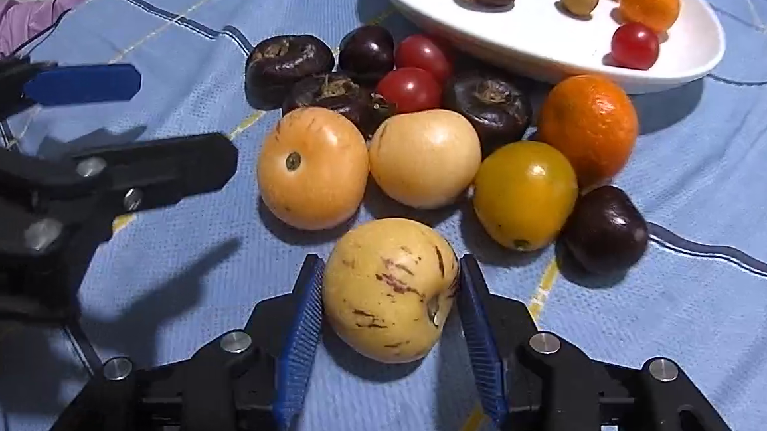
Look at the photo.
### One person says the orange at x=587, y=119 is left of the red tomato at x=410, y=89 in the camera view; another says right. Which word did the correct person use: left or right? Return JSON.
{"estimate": "right"}

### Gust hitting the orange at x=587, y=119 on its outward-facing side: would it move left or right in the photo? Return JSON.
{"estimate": "left"}

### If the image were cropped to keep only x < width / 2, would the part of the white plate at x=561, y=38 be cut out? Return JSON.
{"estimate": "yes"}

